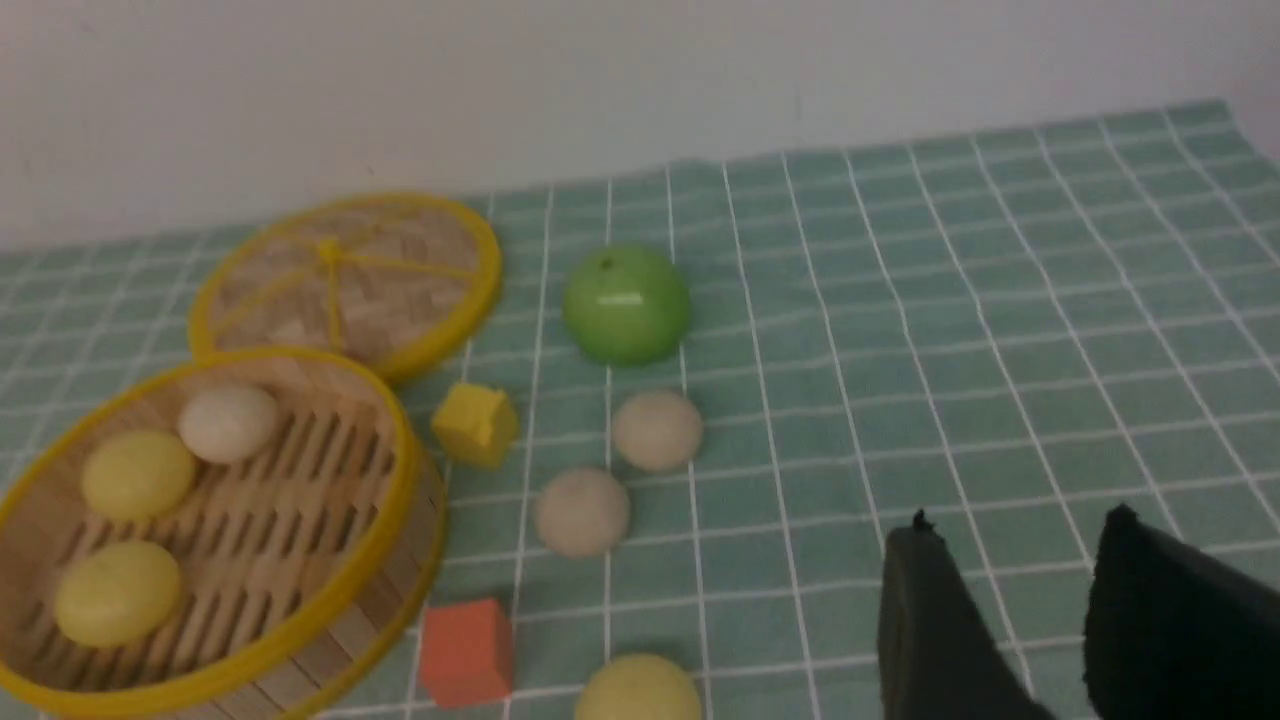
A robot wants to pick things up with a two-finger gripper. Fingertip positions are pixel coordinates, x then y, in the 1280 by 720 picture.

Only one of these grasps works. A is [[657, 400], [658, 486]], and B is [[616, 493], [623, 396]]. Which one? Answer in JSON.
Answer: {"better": "A", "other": "slips"}

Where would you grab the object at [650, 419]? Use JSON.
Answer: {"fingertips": [[627, 392], [698, 490]]}

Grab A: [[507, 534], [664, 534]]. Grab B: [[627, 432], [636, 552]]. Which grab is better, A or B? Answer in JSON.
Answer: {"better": "A", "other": "blocked"}

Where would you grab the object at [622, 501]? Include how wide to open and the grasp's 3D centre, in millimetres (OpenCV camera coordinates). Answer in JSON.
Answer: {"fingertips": [[586, 592], [591, 464]], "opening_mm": 83, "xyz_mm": [-38, 81, 495]}

